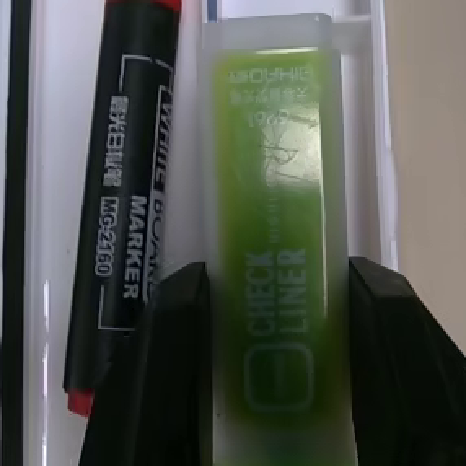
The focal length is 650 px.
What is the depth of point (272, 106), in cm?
10.6
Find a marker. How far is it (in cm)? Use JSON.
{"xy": [127, 191], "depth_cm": 13.7}
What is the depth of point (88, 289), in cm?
13.5
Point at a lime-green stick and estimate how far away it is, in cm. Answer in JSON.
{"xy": [272, 191], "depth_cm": 10.5}
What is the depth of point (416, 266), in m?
0.143
